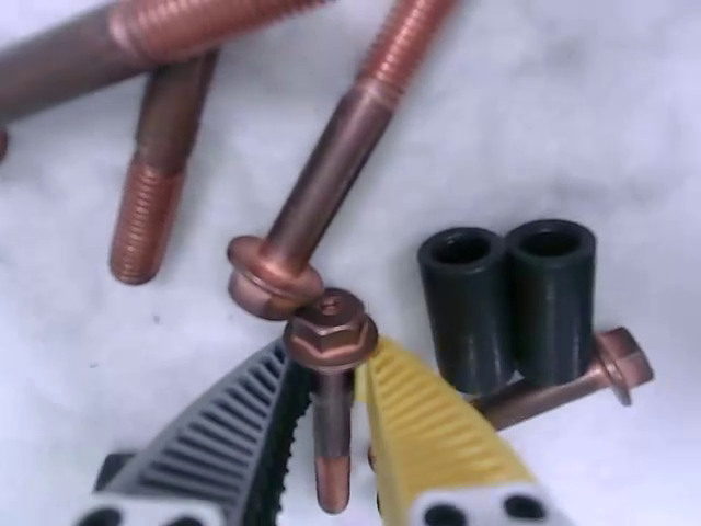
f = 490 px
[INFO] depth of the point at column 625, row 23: 9.2 centimeters
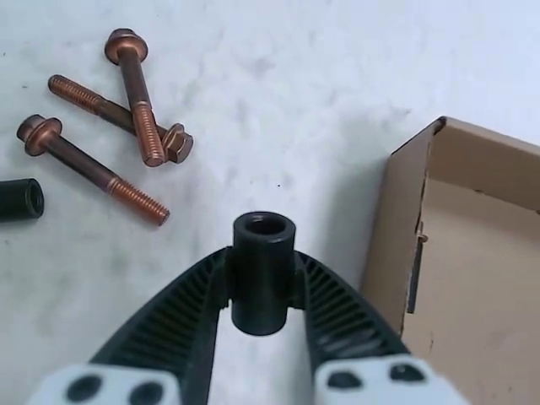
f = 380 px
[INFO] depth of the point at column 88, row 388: 7.1 centimeters
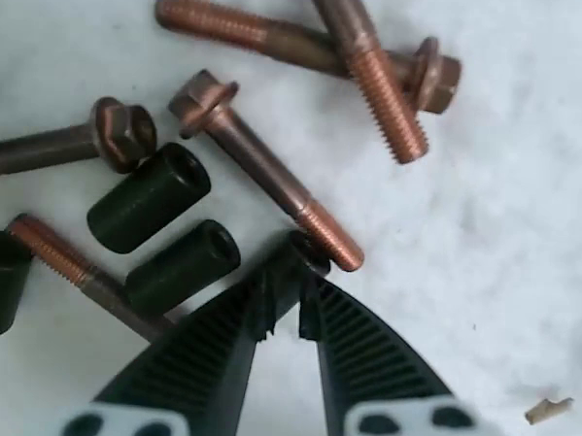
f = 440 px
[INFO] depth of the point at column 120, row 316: 15.1 centimeters
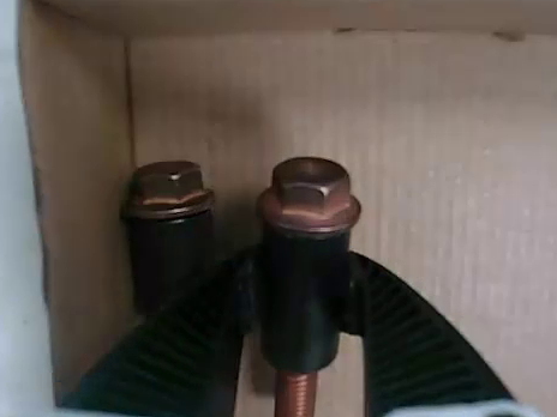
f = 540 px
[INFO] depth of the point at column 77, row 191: 11.4 centimeters
